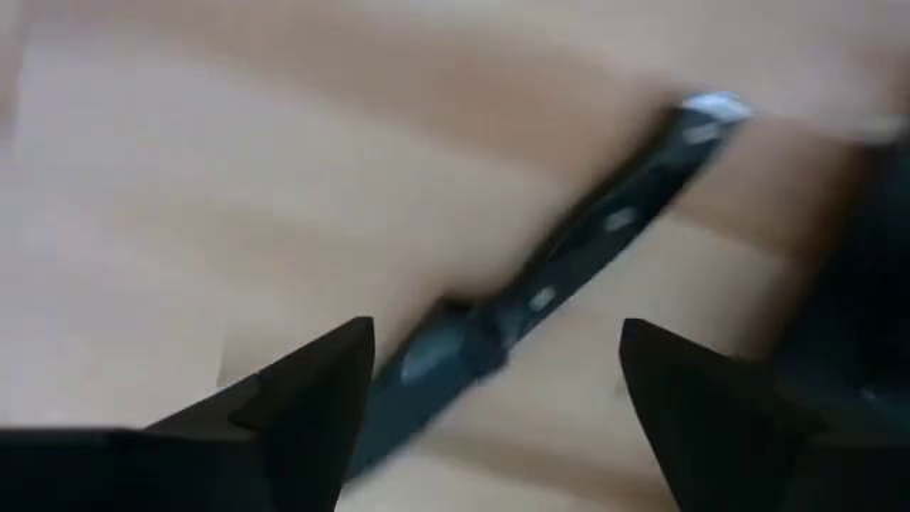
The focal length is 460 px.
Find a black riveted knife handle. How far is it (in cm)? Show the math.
Pixel: (617, 211)
Opposite edges: (498, 329), (731, 95)
Apparent span = √((731 − 498)² + (329 − 95)²) = 330 px
Actual span ≈ 10.9 cm
Distance = focal length × actual span / apparent span = 460 × 10.9 / 330 = 15.2 cm
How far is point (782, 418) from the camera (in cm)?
6.2
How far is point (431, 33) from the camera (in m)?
0.14
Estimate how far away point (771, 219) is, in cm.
16.2
